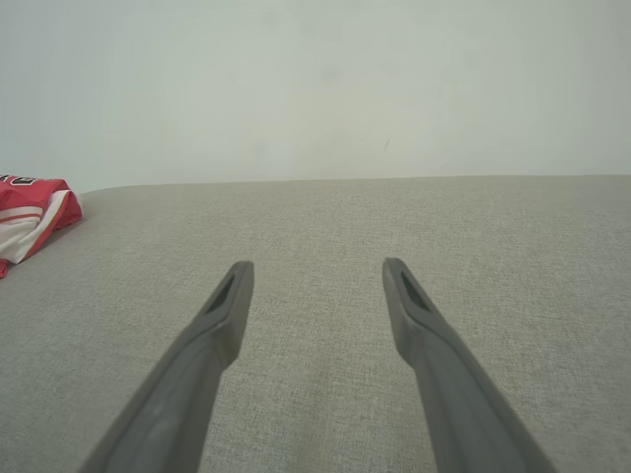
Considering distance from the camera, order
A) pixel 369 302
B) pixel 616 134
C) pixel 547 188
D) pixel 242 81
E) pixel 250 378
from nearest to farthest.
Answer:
pixel 250 378 < pixel 369 302 < pixel 547 188 < pixel 616 134 < pixel 242 81

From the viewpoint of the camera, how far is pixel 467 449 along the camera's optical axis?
0.176 ft

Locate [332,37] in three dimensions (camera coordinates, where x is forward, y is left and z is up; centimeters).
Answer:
(52.2, -2.8, 31.0)

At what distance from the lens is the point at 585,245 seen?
0.745 feet

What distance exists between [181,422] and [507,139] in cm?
58.7

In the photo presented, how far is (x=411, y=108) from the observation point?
0.532 m

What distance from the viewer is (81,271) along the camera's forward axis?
32.2 cm

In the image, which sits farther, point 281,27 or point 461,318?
point 281,27

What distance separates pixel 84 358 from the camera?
0.739ft

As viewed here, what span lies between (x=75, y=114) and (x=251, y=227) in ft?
2.286

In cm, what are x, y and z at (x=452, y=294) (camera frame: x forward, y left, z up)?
(20.7, -9.2, -3.8)

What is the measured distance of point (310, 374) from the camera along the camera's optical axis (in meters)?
0.180

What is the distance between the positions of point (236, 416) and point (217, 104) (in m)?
0.603

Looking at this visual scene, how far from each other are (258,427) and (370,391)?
62 mm

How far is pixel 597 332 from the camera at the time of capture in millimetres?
166

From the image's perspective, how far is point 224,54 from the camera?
59.1 cm

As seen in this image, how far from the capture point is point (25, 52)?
2.374ft

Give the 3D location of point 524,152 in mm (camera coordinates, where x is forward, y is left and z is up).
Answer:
(505, -335, 136)

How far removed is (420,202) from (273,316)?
0.658 ft

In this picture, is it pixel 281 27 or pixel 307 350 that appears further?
pixel 281 27

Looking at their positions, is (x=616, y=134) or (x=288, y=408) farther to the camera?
(x=616, y=134)

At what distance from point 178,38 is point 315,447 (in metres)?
0.689

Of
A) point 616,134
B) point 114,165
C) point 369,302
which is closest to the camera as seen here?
point 369,302
